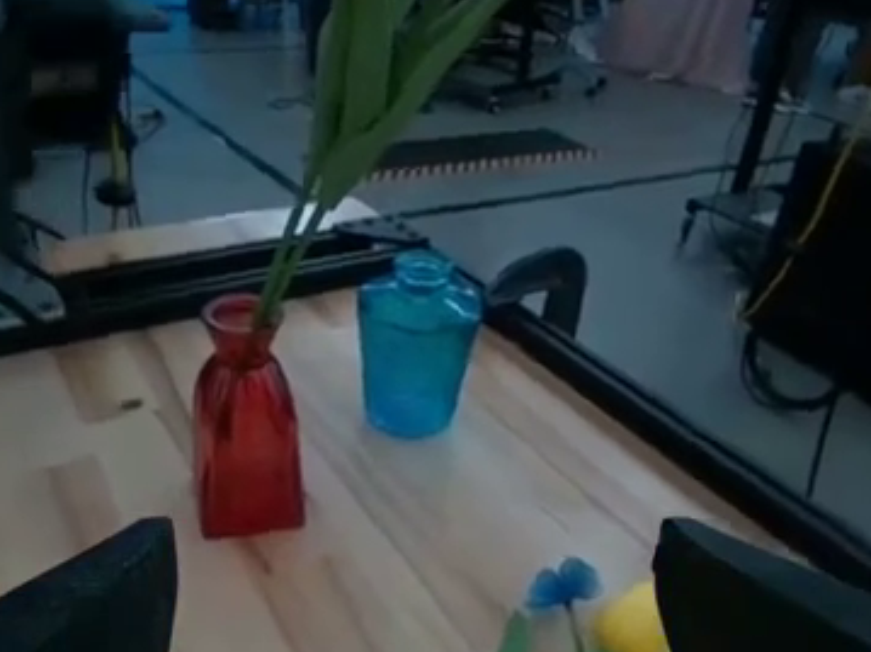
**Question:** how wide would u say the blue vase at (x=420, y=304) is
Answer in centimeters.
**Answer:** around 6.0 centimeters

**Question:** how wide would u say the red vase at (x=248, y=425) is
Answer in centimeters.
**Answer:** around 4.5 centimeters

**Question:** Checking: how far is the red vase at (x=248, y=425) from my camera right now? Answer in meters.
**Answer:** around 0.361 meters

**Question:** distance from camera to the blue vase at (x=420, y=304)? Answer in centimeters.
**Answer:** around 42.2 centimeters

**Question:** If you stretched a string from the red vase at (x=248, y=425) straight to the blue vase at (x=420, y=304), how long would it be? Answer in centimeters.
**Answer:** around 12.2 centimeters

